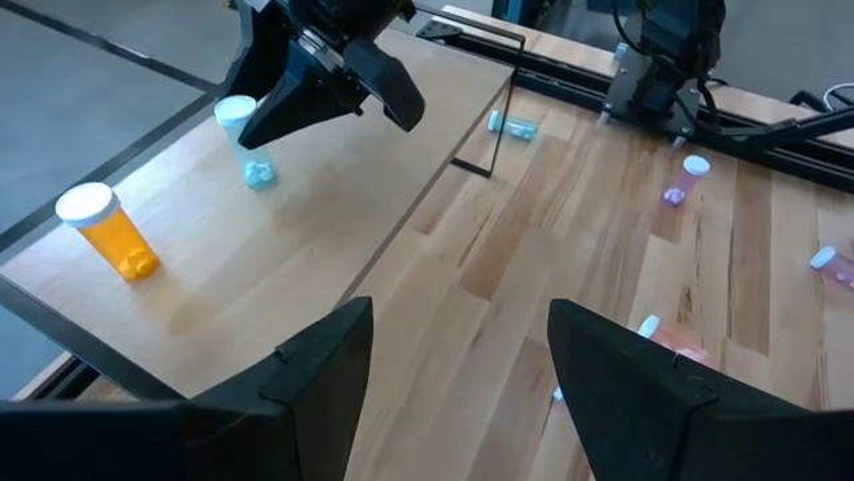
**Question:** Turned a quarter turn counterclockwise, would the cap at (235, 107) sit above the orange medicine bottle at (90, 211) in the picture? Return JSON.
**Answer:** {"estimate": "yes"}

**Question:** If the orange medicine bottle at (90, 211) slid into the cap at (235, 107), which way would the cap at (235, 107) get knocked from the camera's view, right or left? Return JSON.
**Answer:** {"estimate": "right"}

